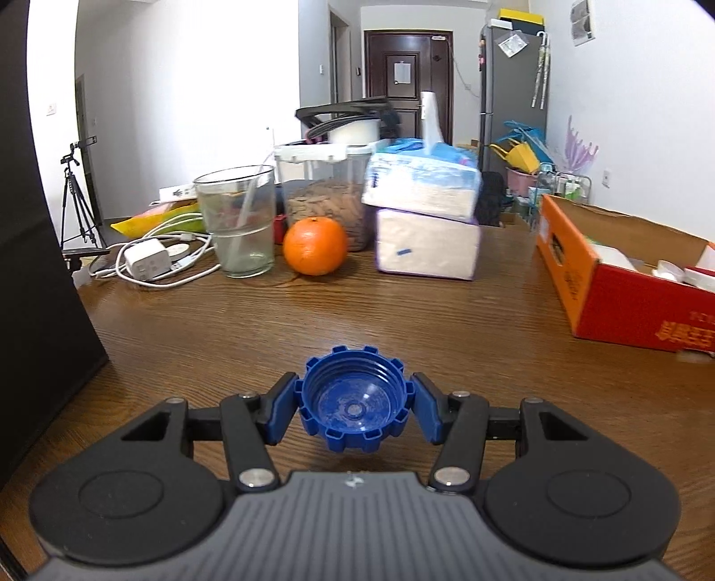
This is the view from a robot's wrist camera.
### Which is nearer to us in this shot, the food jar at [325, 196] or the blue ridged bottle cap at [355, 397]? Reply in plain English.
That's the blue ridged bottle cap.

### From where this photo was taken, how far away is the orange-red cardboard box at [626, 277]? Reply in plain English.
Depth: 19.2cm.

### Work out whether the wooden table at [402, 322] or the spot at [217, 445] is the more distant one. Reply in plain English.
The wooden table at [402, 322] sits farther back.

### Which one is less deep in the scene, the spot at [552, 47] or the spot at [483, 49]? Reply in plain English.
It looks like the spot at [552, 47] is nearer.

